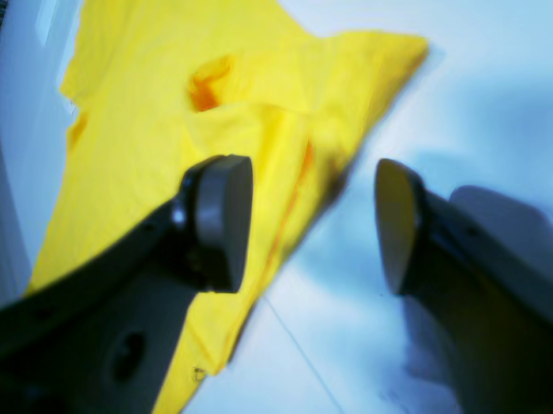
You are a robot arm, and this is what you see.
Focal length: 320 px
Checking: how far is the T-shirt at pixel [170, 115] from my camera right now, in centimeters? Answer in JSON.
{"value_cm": 31.0}

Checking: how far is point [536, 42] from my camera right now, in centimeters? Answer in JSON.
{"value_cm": 12.6}

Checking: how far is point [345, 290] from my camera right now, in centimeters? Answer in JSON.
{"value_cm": 18.2}

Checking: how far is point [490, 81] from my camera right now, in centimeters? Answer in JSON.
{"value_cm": 13.8}

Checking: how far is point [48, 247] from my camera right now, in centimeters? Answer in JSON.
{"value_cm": 51.0}

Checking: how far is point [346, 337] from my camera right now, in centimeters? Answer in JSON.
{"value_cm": 18.1}

